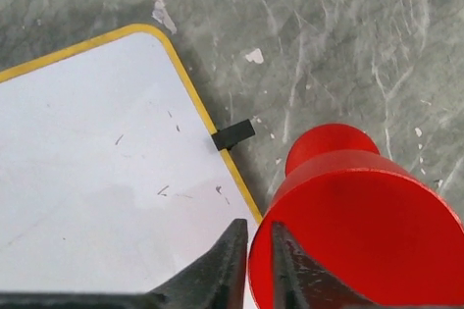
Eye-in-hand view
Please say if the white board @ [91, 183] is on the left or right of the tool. Left
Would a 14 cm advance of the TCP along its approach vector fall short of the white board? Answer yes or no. No
